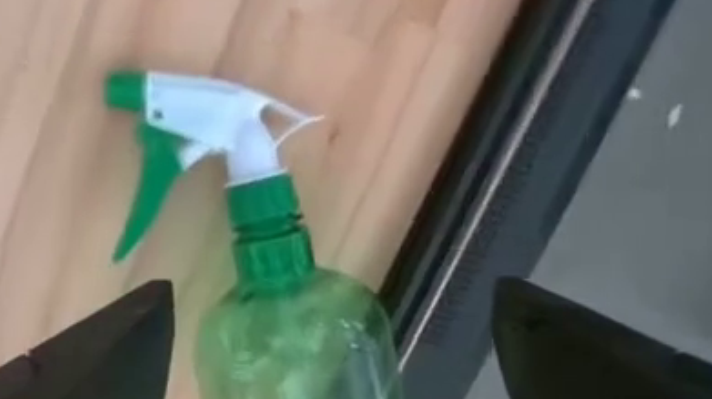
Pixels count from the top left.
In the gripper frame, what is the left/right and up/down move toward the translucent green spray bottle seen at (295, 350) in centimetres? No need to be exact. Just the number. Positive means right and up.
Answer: [+0, -8]
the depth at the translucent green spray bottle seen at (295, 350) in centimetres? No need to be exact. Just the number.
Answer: 23
